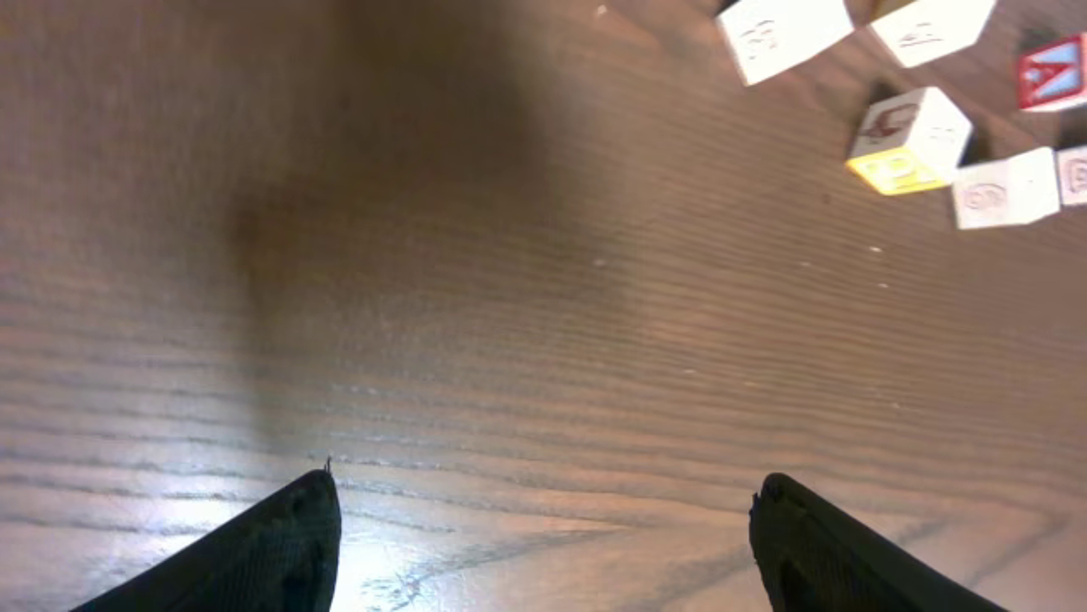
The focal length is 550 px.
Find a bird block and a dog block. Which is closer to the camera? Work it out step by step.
Bird block: at (914, 126), depth: about 22.1 cm
Dog block: at (1006, 189), depth: about 25.0 cm
Comparison: 22.1 < 25.0
Closer to the camera: bird block
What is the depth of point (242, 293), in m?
0.157
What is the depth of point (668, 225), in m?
0.211
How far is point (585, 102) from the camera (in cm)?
19.7
